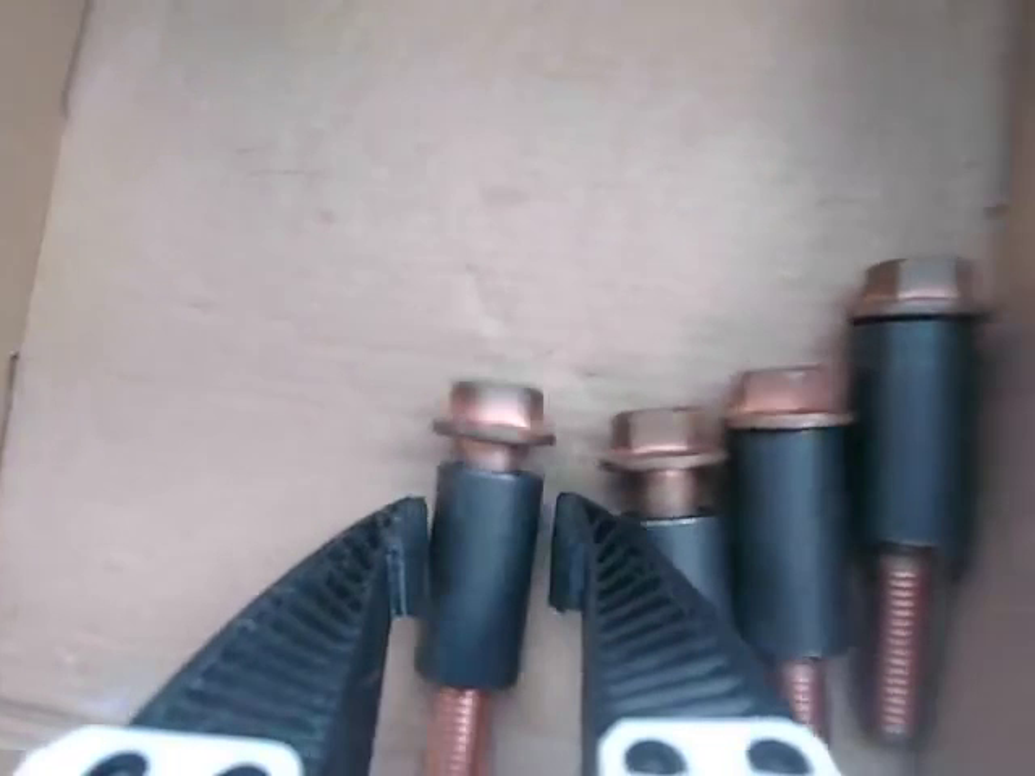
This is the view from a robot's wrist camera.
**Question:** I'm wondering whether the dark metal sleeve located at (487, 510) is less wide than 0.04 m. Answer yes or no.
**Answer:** Yes.

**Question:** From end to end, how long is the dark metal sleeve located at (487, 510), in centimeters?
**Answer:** 4 cm.

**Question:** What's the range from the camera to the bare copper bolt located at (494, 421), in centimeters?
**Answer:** 13 cm.

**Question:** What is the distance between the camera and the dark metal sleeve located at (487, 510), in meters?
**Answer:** 0.12 m.

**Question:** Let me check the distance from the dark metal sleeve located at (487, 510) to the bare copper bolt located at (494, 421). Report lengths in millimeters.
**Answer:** 15 mm.

